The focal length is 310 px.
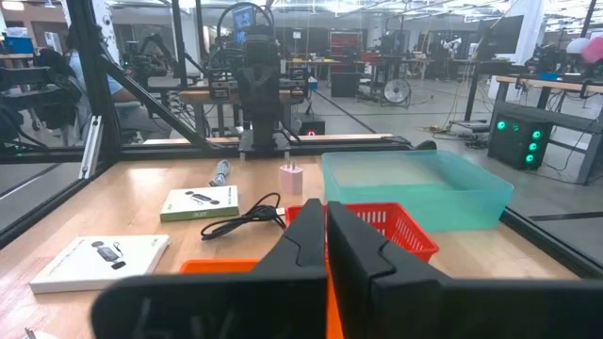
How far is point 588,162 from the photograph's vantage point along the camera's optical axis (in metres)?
2.927

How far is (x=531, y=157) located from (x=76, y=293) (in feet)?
13.111

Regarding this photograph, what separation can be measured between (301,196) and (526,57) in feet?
13.602

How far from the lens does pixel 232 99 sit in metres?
0.580

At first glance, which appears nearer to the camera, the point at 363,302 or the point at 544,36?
the point at 363,302

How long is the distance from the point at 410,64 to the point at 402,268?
4.857 m

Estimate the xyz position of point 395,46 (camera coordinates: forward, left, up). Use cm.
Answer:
(426.9, -132.5, 174.3)

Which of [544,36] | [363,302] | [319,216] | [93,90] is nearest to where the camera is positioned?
[363,302]

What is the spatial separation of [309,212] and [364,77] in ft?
15.495

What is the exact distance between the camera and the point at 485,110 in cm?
440.5

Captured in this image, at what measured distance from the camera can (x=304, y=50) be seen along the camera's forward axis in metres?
4.113

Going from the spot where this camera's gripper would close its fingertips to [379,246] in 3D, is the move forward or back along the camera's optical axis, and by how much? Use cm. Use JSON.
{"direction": "back", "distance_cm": 3.8}

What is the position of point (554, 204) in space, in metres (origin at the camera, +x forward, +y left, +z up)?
(2.538, -2.131, -0.288)

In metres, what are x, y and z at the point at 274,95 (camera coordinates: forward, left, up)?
(0.570, 0.049, 0.140)

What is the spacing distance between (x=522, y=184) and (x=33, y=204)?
3538 millimetres

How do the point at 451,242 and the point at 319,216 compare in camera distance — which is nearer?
the point at 319,216

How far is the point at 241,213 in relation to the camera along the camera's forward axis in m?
0.494

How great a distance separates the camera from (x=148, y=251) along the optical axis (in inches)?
14.61

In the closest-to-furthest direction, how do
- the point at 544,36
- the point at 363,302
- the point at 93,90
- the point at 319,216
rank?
the point at 363,302 → the point at 319,216 → the point at 93,90 → the point at 544,36

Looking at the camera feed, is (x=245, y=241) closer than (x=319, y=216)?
No

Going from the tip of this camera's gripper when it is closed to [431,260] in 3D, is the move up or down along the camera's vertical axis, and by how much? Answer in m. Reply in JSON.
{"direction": "down", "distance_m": 0.095}

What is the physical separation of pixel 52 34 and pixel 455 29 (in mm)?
4478

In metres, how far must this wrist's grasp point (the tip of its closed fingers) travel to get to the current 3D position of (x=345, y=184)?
0.484

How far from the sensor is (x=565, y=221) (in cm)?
230.5

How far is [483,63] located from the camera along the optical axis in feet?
12.194

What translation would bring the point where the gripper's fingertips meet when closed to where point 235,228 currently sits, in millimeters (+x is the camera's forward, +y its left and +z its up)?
(314, 102, -62)

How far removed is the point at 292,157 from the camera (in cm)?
75.0
